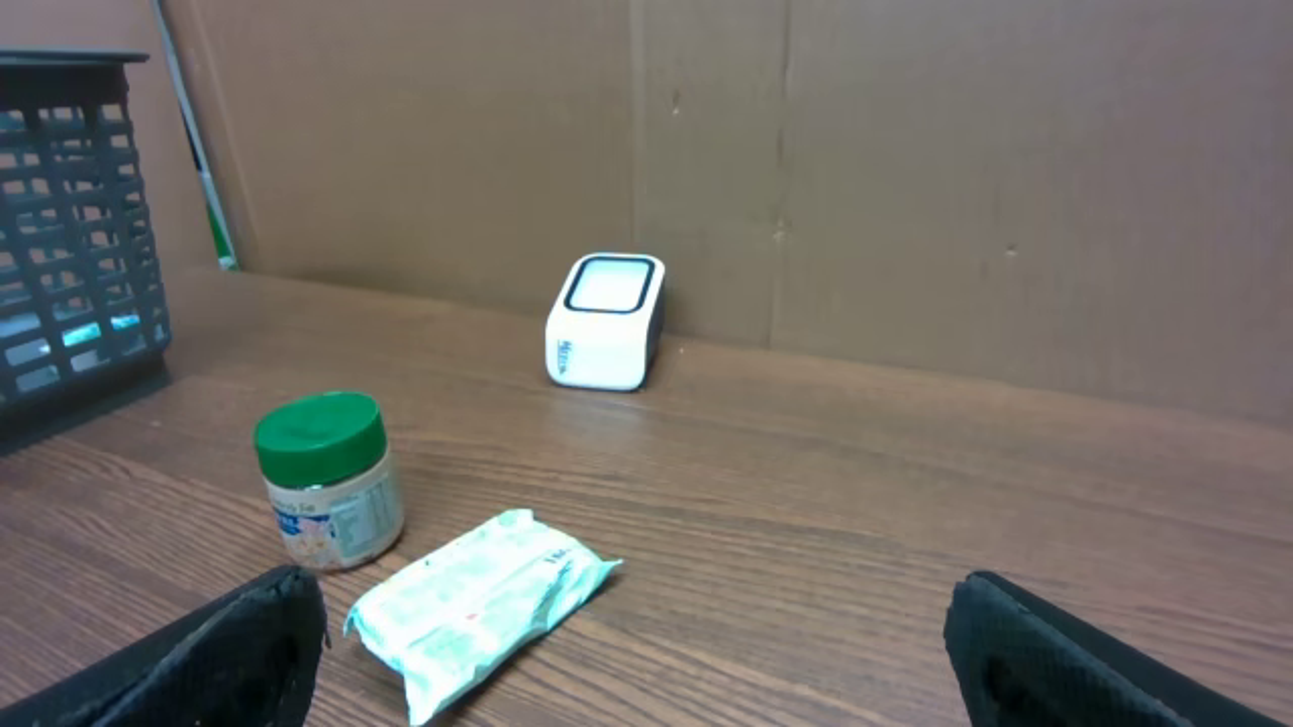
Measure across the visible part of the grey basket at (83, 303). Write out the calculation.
Physical size: about 27.1 cm
Edge pixels: (84, 53), (84, 388)
Apparent size = 388 - 53 = 335 px
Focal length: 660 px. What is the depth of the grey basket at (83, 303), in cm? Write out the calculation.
Distance from the camera = focal length * physical size / apparent size = 660 * 27.1 / 335 = 53.4 cm
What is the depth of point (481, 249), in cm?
76.6
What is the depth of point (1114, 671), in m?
0.064
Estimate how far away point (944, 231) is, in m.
0.550
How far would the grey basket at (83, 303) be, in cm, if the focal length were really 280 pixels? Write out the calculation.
Distance from the camera = focal length * physical size / apparent size = 280 * 27.1 / 335 = 22.7 cm
